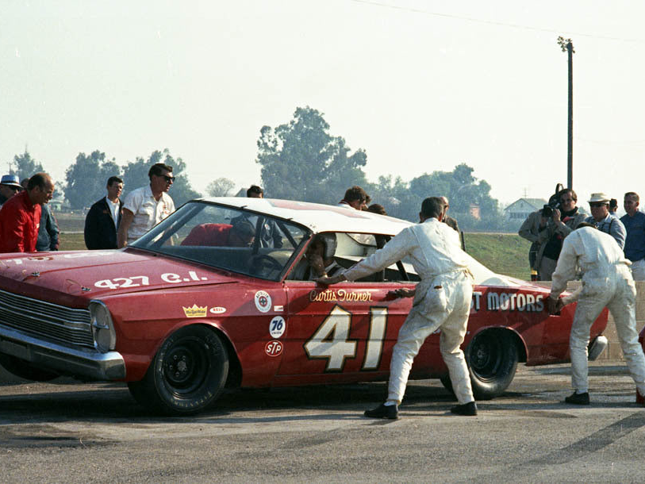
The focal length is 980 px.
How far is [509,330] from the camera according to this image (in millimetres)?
8478

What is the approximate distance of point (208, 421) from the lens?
685 cm

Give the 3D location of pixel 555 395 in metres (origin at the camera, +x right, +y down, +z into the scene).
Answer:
(2.13, 1.40, 8.91)

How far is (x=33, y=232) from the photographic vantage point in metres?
9.10

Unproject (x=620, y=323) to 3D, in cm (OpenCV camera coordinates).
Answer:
(255, 70, 833)

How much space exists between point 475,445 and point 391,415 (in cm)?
108

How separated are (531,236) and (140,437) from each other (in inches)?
301

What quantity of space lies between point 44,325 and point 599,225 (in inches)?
281

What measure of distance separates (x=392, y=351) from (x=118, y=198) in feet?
16.2

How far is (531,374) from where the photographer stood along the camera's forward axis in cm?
1077

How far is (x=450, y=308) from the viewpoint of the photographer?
7253 millimetres

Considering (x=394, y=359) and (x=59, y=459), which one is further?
(x=394, y=359)

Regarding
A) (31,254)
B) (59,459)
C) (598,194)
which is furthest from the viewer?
(598,194)

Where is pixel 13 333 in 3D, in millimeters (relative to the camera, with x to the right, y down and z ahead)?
(-2116, 629, 6756)

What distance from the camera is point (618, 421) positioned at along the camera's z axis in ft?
23.9

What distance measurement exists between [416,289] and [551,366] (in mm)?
4939

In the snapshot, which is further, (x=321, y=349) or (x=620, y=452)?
(x=321, y=349)

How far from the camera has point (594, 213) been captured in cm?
1066

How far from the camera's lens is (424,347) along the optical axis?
8.04 m

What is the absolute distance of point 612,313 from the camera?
8.45 m

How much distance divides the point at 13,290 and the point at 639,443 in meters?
4.35

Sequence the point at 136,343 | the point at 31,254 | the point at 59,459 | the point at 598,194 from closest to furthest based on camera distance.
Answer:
the point at 59,459 → the point at 136,343 → the point at 31,254 → the point at 598,194
